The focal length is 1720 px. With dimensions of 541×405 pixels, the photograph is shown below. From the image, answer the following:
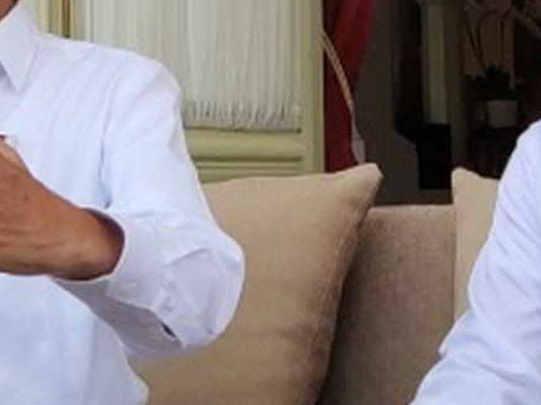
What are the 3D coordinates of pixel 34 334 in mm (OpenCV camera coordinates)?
(-221, 123, 1614)

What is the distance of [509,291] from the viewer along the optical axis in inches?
65.2

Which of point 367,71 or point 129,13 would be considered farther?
point 367,71

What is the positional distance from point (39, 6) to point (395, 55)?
364 cm

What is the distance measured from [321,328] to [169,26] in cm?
146

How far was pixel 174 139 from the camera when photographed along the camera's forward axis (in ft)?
5.39

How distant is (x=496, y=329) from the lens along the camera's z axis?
1635 millimetres

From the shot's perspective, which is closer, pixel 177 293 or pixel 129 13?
pixel 177 293

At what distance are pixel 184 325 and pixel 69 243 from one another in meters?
0.17

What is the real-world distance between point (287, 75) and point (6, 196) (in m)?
2.47

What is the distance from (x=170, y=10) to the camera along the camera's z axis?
3454mm

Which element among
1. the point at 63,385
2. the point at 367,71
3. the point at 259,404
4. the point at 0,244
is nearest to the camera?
the point at 0,244

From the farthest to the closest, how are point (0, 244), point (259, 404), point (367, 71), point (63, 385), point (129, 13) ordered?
1. point (367, 71)
2. point (129, 13)
3. point (259, 404)
4. point (63, 385)
5. point (0, 244)

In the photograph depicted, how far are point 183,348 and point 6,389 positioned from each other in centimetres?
21

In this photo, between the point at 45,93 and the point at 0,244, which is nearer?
the point at 0,244

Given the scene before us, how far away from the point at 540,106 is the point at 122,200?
20.4 ft

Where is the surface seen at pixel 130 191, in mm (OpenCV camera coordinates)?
(-127, -10, 1564)

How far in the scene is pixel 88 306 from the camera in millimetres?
1519

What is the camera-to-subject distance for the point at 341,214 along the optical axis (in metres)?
2.13

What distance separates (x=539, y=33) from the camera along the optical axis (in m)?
7.80

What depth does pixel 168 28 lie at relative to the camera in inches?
135

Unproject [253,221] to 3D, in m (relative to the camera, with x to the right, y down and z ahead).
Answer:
(-0.02, 0.02, 2.16)

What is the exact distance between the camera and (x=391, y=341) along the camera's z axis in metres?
2.15
